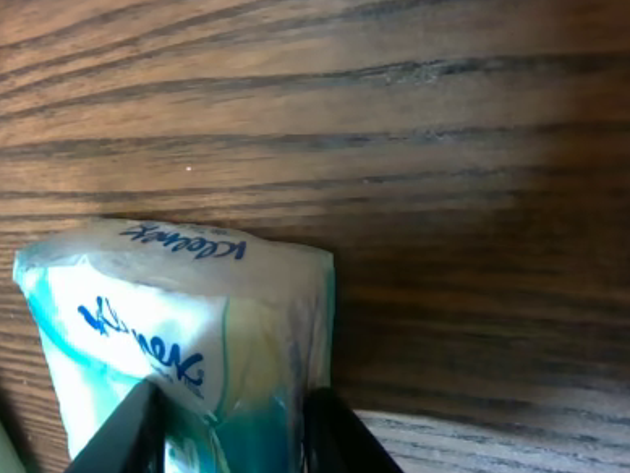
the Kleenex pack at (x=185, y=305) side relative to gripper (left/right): Left
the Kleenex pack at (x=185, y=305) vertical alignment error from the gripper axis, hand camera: Up: 0.024 meters
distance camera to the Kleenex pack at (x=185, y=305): 0.083 meters
